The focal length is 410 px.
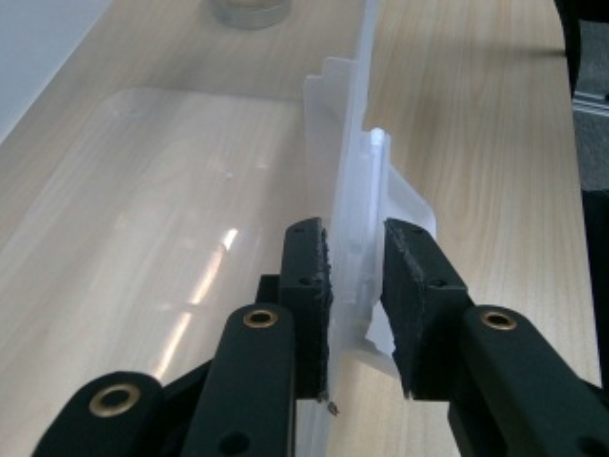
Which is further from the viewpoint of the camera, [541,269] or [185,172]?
[185,172]

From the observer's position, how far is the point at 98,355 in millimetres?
195

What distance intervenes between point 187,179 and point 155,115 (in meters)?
0.064

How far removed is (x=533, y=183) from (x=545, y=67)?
0.121 meters

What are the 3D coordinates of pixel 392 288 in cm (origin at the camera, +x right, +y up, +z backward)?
(2.0, -1.3, -9.2)

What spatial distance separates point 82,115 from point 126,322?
0.159 metres

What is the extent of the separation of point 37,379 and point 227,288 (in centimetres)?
9.3

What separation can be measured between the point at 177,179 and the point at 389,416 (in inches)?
6.86

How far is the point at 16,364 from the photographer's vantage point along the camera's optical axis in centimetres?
19.3

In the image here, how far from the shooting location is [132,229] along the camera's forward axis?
0.763 ft

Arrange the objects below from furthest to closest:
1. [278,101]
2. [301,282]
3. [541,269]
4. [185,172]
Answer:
1. [278,101]
2. [185,172]
3. [541,269]
4. [301,282]

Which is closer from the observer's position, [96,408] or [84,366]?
[96,408]

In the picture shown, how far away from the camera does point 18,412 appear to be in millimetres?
182

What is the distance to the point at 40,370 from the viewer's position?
0.629 feet

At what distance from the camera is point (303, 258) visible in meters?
0.087

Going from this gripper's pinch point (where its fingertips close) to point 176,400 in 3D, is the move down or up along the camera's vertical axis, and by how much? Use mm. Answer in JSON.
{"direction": "down", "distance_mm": 19}

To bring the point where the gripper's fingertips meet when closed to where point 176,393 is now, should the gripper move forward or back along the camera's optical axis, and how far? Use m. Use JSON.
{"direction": "back", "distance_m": 0.049}

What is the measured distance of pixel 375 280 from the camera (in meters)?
0.100

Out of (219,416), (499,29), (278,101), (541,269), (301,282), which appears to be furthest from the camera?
(499,29)

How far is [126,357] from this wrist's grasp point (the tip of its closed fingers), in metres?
0.136

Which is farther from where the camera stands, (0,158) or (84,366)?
(0,158)

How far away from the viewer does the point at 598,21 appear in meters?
1.193

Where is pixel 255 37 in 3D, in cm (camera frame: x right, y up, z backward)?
(-3.8, 15.2, -32.9)

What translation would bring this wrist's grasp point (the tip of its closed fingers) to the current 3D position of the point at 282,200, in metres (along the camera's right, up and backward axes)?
(-0.026, 0.024, -0.129)

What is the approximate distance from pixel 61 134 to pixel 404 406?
26.3 centimetres

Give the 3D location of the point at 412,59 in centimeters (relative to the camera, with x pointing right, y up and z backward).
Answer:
(8.2, 12.9, -31.3)

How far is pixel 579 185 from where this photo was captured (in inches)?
9.71
